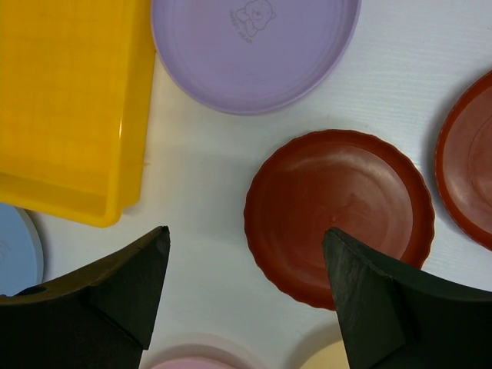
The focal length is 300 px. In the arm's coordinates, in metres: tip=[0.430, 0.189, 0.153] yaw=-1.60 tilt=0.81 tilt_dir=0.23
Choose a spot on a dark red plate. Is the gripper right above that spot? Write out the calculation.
Dark red plate: at (338, 208)
Spot straight below the gripper: (289, 197)
Gap right in the picture ≈ 0.048 m
Gap up in the picture ≈ -0.010 m
Picture right, in the arm's axes = (cos(yaw), sin(yaw)) = (cos(-1.60), sin(-1.60)) = (-0.029, -1.000)
Picture up, in the arm's axes = (-sin(yaw), cos(yaw)) = (1.000, -0.029)
Move = gap right × picture right + gap up × picture up = 0.048 × (-0.029, -1.000) + (-0.010) × (1.000, -0.029) = (-0.011, -0.048) m
Target = tip + move = (0.430, 0.189) + (-0.011, -0.048) = (0.419, 0.141) m
Distance to move = √((-0.011)² + (-0.048)²) = 0.049 m
Lined up (within 0.02 m)? 0.049 ≥ 0.02, so no
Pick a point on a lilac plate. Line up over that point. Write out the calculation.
Lilac plate: at (254, 54)
Spot straight below the gripper: (289, 197)
Gap right in the picture ≈ -0.036 m
Gap up in the picture ≈ 0.145 m
Picture right, in the arm's axes = (cos(yaw), sin(yaw)) = (cos(-1.60), sin(-1.60)) = (-0.029, -1.000)
Picture up, in the arm's axes = (-sin(yaw), cos(yaw)) = (1.000, -0.029)
Move = gap right × picture right + gap up × picture up = -0.036 × (-0.029, -1.000) + 0.145 × (1.000, -0.029) = (0.146, 0.032) m
Target = tip + move = (0.430, 0.189) + (0.146, 0.032) = (0.576, 0.221) m
Distance to move = √(0.146² + 0.032²) = 0.149 m
Lined up already (within 0.02 m)? 0.149 ≥ 0.02, so no
